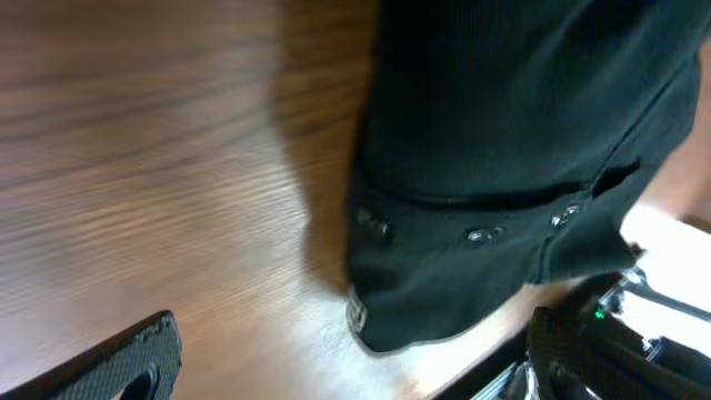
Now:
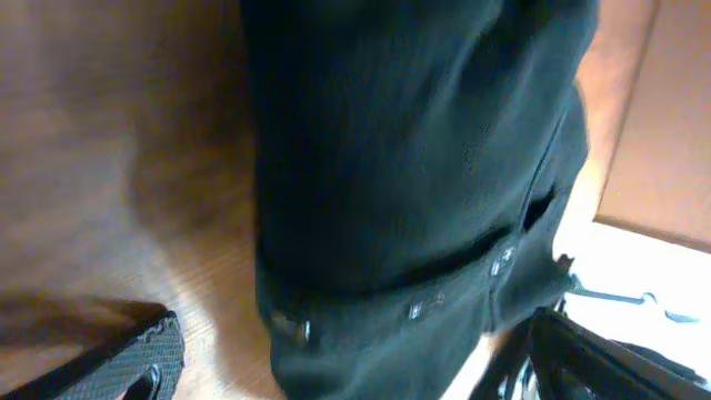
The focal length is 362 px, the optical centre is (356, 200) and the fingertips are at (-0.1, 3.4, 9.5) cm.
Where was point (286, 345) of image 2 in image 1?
[364, 237]
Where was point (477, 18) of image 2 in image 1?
out of view
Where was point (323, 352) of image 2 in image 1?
[393, 248]
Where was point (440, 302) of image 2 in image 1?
[497, 236]
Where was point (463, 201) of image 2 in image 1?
[538, 150]
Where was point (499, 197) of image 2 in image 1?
[573, 155]
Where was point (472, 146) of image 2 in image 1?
[557, 101]
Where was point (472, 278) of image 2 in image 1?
[531, 222]
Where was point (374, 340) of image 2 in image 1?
[434, 251]
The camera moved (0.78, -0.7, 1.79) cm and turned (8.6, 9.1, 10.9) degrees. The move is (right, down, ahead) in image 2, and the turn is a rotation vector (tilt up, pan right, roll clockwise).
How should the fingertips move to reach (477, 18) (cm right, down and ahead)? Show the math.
Match in image 1: out of view, so can't triangulate
Depth ~ 8.3 cm
Right of the camera = (x - centre x) * depth / focal length = (477 - 356) * 8.3 / 362 = 2.8 cm
Down from the camera = (y - centre y) * depth / focal length = (18 - 200) * 8.3 / 362 = -4.2 cm
Offset = (right, down, depth) - fingertips = (2.8, -4.2, 8.3) - (-0.1, 3.4, 9.5) = (2.9, -7.6, -1.2) cm
Would the fingertips close on that exact spot? no
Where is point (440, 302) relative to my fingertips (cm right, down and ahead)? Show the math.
Match in image 1: (497, 236)
Lens distortion: small
With the camera's turn undone = (497, 236) rotated by (-8.6, -9.1, -10.9) degrees = (446, 267)
Parallax in y = 267 - 302 = -35 px
Pixels from centre = 267 - 200 = 67 px
Depth = (focal length * move down - pixels from centre * move ahead) / parallax = (362 * (-0.7) - 67 * 1.79) / (-35) = (-253.4 - 119.93) / (-35) = -373.33 / (-35) = 10.7 cm
Right of the camera = (x - centre x) * depth / focal length = (440 - 356) * 10.7 / 362 = 2.5 cm
Down from the camera = (y - centre y) * depth / focal length = (302 - 200) * 10.7 / 362 = 3.0 cm
Offset = (right, down, depth) - fingertips = (2.5, 3.0, 10.7) - (-0.1, 3.4, 9.5) = (2.6, -0.4, 1.2) cm
Would the fingertips close on that exact spot? maybe
